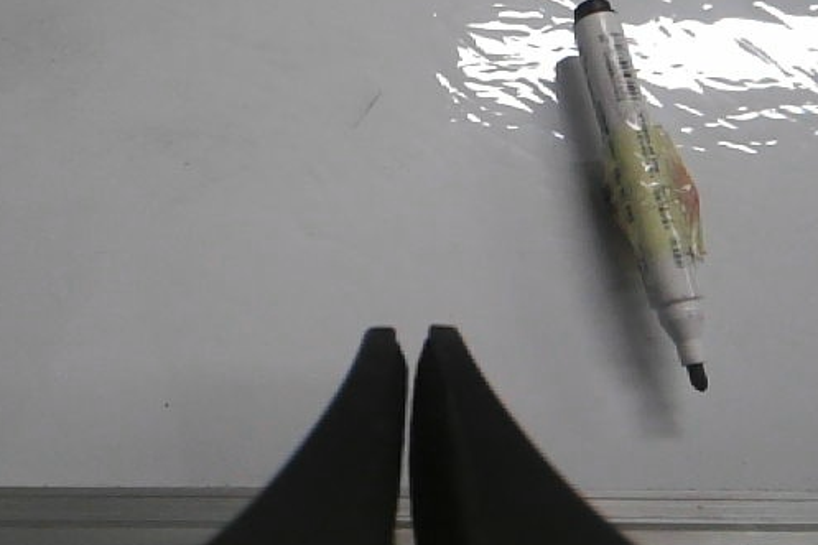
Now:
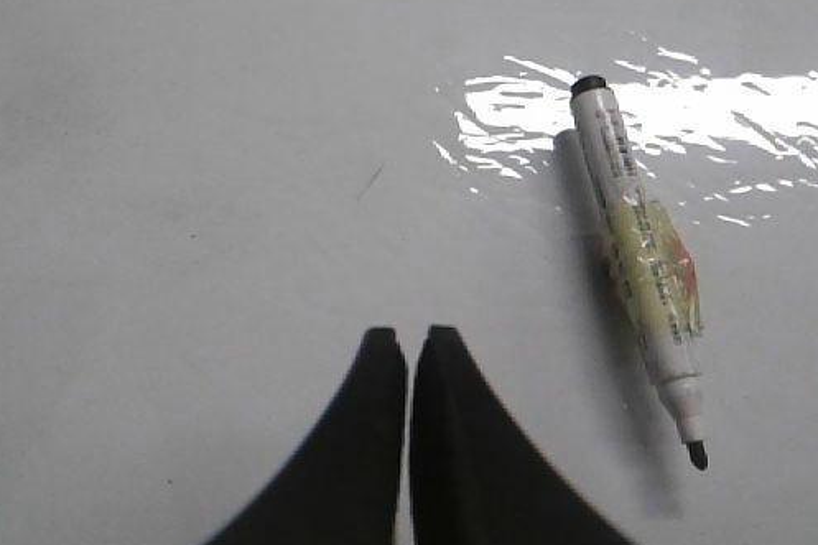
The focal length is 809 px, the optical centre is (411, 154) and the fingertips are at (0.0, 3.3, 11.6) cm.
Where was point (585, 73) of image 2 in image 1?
out of view
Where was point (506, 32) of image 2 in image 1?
out of view
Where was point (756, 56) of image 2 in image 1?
out of view
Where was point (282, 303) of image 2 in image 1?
[279, 233]
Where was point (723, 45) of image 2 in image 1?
out of view
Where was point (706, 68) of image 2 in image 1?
out of view
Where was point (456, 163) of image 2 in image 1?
[455, 91]
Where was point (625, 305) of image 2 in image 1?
[626, 230]
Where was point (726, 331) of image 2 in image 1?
[729, 256]
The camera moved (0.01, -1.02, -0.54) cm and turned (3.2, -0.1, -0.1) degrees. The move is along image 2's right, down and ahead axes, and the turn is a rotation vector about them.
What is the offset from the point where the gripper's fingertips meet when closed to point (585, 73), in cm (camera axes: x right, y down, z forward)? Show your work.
In image 1: out of view, so can't triangulate
Depth ~ 31.9 cm
Right of the camera = (x - centre x) * depth / focal length = (585 - 411) * 31.9 / 809 = 6.9 cm
Down from the camera = (y - centre y) * depth / focal length = (73 - 154) * 31.9 / 809 = -3.2 cm
Offset = (right, down, depth) - fingertips = (6.9, -3.2, 31.9) - (0.0, 3.3, 11.6) = (6.9, -6.5, 20.3) cm
Between the fingers? no
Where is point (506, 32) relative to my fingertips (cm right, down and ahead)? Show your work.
In image 1: out of view, so can't triangulate
Depth ~ 32.8 cm
Right of the camera = (x - centre x) * depth / focal length = (506 - 411) * 32.8 / 809 = 3.9 cm
Down from the camera = (y - centre y) * depth / focal length = (32 - 154) * 32.8 / 809 = -4.9 cm
Offset = (right, down, depth) - fingertips = (3.9, -4.9, 32.8) - (0.0, 3.3, 11.6) = (3.9, -8.2, 21.2) cm
Between the fingers? no
